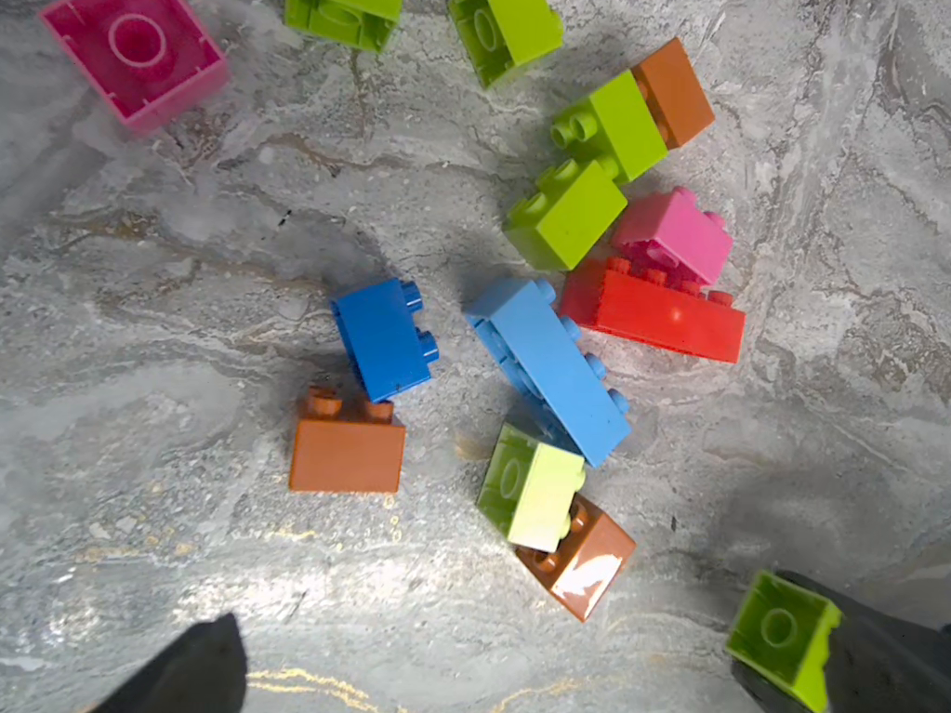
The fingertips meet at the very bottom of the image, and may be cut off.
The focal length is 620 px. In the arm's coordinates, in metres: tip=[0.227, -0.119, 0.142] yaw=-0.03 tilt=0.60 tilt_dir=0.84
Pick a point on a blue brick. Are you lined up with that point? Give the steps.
Blue brick: at (394, 354)
Going straight down, the gripper lands at: (395, 479)
Gap right in the image ≈ -0.001 m
Gap up in the image ≈ 0.036 m
Image right, in the arm's axes = (cos(yaw), sin(yaw)) = (cos(-0.03), sin(-0.03)) = (1.000, -0.030)
Image up, in the arm's axes = (-sin(yaw), cos(yaw)) = (0.030, 1.000)
Move = gap right × image right + gap up × image up = -0.001 × (1.000, -0.030) + 0.036 × (0.030, 1.000) = (0.000, 0.036) m
Target = tip + move = (0.227, -0.119) + (0.000, 0.036) = (0.227, -0.083) m
Length of the move = √(0.000² + 0.036²) = 0.036 m
Lined up (within 0.02 m)? 0.036 ≥ 0.02, so no
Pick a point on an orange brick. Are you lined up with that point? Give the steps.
Orange brick: at (351, 436)
Going straight down, the gripper lands at: (395, 479)
Gap right in the image ≈ -0.013 m
Gap up in the image ≈ 0.014 m
Image right, in the arm's axes = (cos(yaw), sin(yaw)) = (cos(-0.03), sin(-0.03)) = (1.000, -0.030)
Image up, in the arm's axes = (-sin(yaw), cos(yaw)) = (0.030, 1.000)
Move = gap right × image right + gap up × image up = -0.013 × (1.000, -0.030) + 0.014 × (0.030, 1.000) = (-0.013, 0.014) m
Target = tip + move = (0.227, -0.119) + (-0.013, 0.014) = (0.214, -0.105) m
Length of the move = √((-0.013)² + 0.014²) = 0.019 m
Lined up (within 0.02 m)? 0.019 < 0.02, so yes
